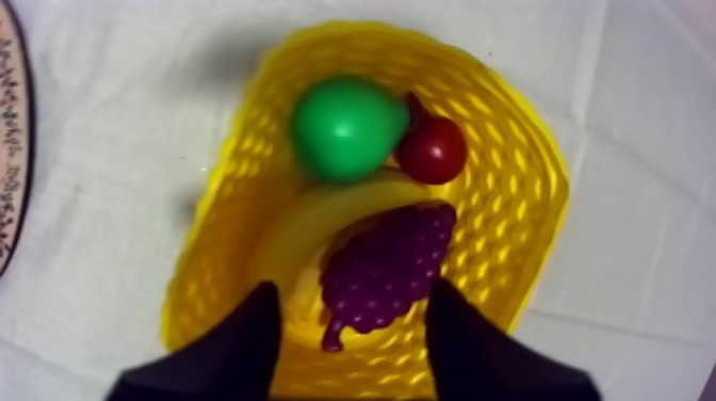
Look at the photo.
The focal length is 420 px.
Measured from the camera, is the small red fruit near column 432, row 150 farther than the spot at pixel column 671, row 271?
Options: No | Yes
No
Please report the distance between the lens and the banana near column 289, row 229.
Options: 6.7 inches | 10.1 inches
10.1 inches
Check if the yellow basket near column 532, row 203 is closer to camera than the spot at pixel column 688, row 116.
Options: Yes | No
Yes
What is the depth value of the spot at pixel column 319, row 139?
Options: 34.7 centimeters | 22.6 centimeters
22.6 centimeters
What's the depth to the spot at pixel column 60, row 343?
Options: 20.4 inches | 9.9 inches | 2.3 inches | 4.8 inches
9.9 inches
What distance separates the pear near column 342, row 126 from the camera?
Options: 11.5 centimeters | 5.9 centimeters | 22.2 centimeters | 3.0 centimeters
22.2 centimeters
